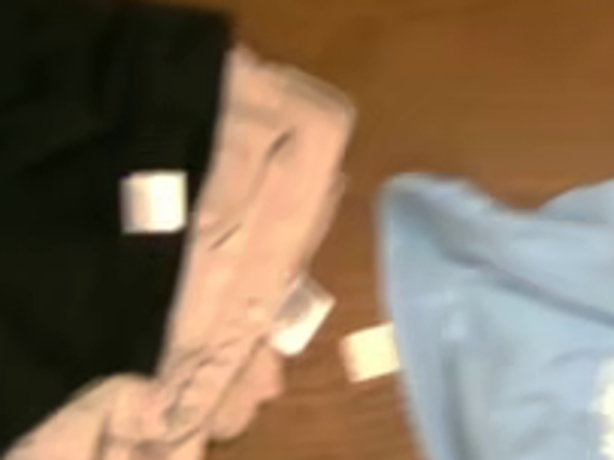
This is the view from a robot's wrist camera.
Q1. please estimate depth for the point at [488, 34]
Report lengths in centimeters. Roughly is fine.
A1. 60 cm

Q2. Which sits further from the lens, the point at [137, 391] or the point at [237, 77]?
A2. the point at [237, 77]

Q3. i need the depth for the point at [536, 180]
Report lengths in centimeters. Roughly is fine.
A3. 56 cm

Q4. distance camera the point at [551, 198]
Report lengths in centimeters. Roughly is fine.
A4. 55 cm

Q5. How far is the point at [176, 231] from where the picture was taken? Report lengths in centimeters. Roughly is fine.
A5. 48 cm

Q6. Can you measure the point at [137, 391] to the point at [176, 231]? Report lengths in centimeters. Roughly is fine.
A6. 7 cm

